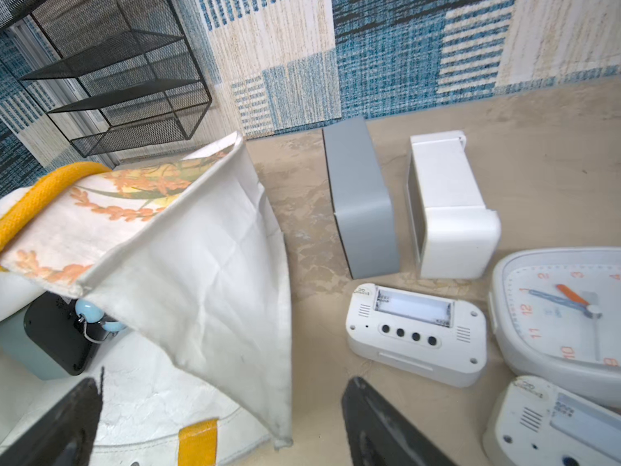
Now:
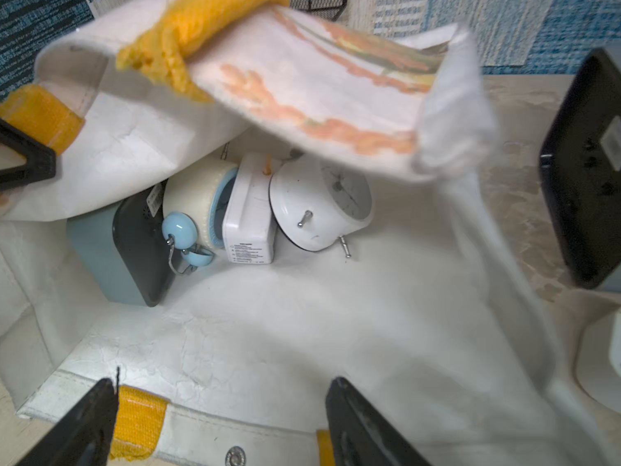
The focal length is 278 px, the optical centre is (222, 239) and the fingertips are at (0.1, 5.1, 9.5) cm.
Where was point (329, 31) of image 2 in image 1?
[116, 184]
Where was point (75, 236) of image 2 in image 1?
[1, 337]
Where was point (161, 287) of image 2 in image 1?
[86, 357]
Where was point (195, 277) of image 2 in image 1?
[114, 341]
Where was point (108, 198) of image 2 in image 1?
[16, 306]
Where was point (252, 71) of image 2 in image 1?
[32, 250]
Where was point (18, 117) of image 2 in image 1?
out of view
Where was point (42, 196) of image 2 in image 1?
out of view
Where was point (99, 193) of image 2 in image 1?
[8, 305]
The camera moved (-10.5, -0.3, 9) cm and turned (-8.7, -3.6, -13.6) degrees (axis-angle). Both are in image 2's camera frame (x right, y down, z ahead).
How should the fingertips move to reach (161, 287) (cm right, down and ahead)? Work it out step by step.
Same point in image 1: (86, 357)
Lens distortion: small
Without the rotation = (86, 357) rotated by (8.7, 3.6, 13.6) degrees = (95, 277)
Parallax in x = 95 - 161 = -66 px
Pixels from centre = 95 - 222 = -127 px
Depth = (focal length * move right - pixels from centre * move ahead) / parallax = (278 * (-10.5) - (-127) * 9) / (-66) = (-2919 - (-1143)) / (-66) = -1776 / (-66) = 26.9 cm
Right of the camera: about -5.9 cm
Down from the camera: about 4.3 cm
Offset = (right, down, depth) - fingertips = (-5.9, 4.3, 26.9) - (0.1, 5.1, 9.5) = (-6.0, -0.8, 17.4) cm
Between the fingers? no
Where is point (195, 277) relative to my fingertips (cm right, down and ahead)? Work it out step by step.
Same point in image 1: (114, 341)
Lens distortion: small
Without the rotation = (114, 341) rotated by (8.7, 3.6, 13.6) degrees = (122, 270)
Parallax in x = 122 - 195 = -73 px
Pixels from centre = 122 - 222 = -100 px
Depth = (focal length * move right - pixels from centre * move ahead) / parallax = (278 * (-10.5) - (-100) * 9) / (-73) = (-2919 - (-900)) / (-73) = -2019 / (-73) = 27.7 cm
Right of the camera: about -2.7 cm
Down from the camera: about 3.5 cm
Offset = (right, down, depth) - fingertips = (-2.7, 3.5, 27.7) - (0.1, 5.1, 9.5) = (-2.8, -1.6, 18.2) cm
Between the fingers? no
